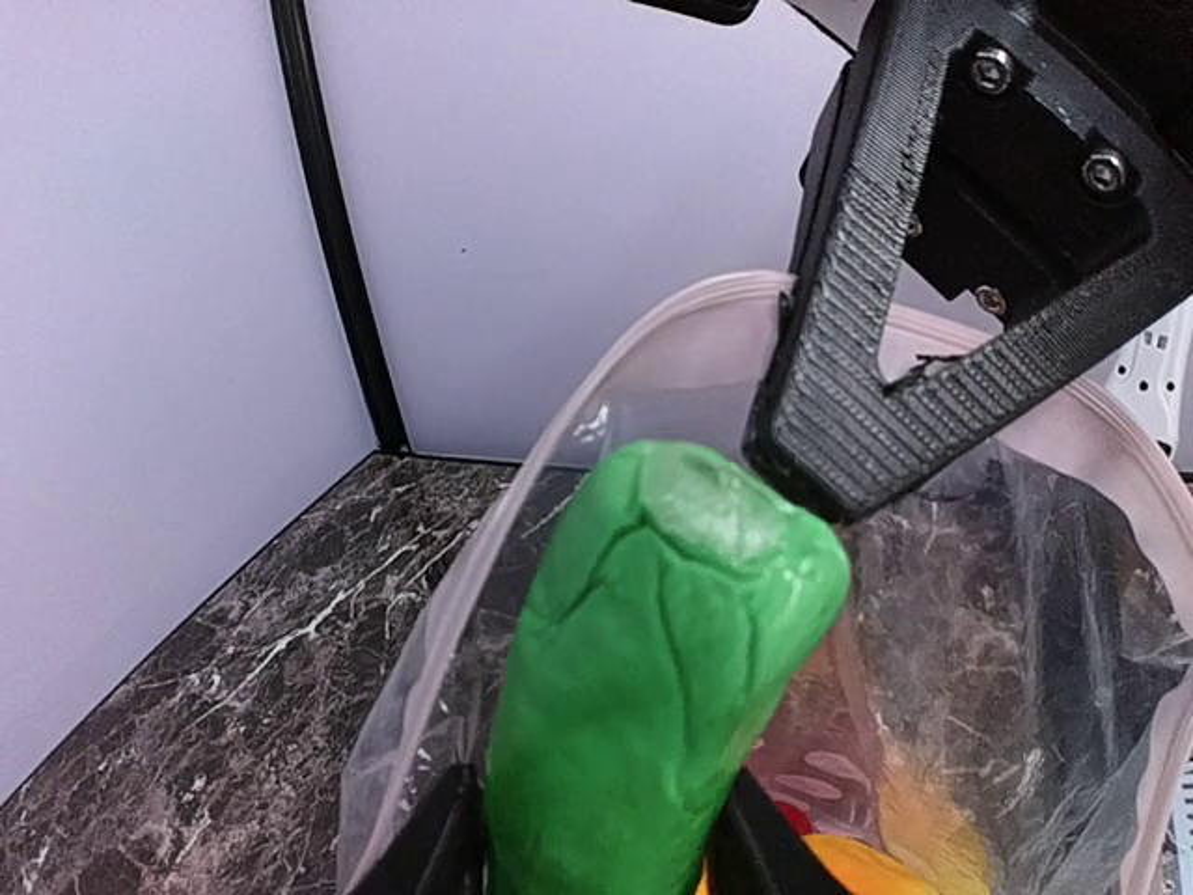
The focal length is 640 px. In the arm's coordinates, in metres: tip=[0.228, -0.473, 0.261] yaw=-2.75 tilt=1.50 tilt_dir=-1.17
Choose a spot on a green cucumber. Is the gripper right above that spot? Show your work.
Green cucumber: pixel (653, 690)
Spot straight below the gripper: below the image
Offset right in the image ~ 0.012 m
Offset up in the image ~ -0.017 m (as if seen from straight overhead; perspective puts the point's pixel above the landing spot)
Image right, in the arm's axes = (cos(yaw), sin(yaw)) = (cos(-2.75), sin(-2.75)) = (-0.924, -0.382)
Image up, in the arm's axes = (-sin(yaw), cos(yaw)) = (0.382, -0.924)
Move = offset right * image right + offset up * image up = 0.012 * (-0.924, -0.382) + (-0.017) * (0.382, -0.924) = (-0.018, 0.011) m
Target = tip + move = (0.228, -0.473) + (-0.018, 0.011) = (0.210, -0.462) m
Distance to move = sqrt((-0.018)**2 + 0.011**2) = 0.021 m
Lined up (within 0.02 m)? 0.021 >= 0.02, so no
